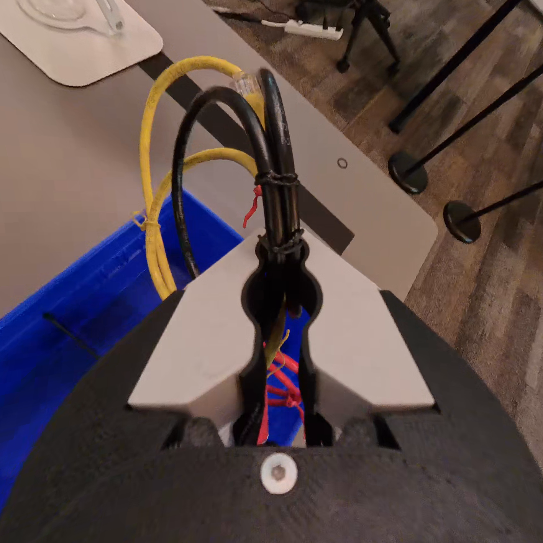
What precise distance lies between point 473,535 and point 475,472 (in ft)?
0.040

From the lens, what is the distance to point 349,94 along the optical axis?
1.622 meters

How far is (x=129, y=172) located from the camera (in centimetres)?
37.5

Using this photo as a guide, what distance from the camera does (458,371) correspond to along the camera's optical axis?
70 mm

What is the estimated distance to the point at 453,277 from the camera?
4.849ft

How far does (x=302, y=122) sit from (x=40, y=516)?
533 millimetres

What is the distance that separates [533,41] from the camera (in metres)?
2.696

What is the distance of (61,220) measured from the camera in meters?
0.335

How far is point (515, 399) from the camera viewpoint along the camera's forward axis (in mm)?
1384

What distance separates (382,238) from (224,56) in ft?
1.249

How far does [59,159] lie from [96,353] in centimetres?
22.1

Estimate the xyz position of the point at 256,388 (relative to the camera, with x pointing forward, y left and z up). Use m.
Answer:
(0.076, 0.003, -0.028)

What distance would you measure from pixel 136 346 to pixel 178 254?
0.968ft

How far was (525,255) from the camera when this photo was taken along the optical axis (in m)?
1.721

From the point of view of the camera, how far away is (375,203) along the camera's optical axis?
0.494 metres

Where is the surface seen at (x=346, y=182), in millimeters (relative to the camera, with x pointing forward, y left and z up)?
(486, -122, 146)

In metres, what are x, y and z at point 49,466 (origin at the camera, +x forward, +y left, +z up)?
(0.057, 0.038, -0.033)

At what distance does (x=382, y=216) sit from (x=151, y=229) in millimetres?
402
